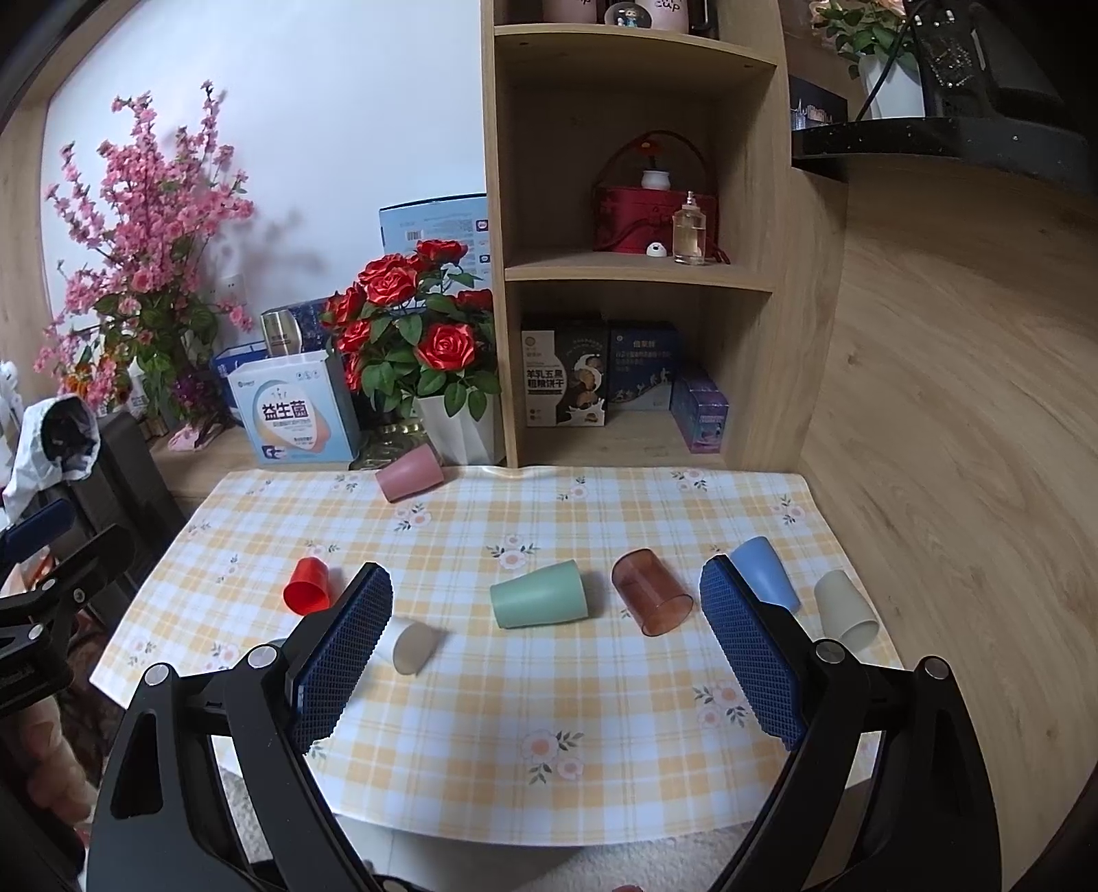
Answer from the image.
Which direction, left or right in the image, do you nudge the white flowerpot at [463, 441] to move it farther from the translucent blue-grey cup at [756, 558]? Left.
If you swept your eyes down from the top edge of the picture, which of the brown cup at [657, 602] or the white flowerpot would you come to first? The white flowerpot.
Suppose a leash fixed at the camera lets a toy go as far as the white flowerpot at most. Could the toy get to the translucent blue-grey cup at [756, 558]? Yes.
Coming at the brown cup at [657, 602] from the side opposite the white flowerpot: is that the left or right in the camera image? Right.
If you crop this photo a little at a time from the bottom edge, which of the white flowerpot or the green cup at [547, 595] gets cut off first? The green cup.
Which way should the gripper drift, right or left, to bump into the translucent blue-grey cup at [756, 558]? Right.
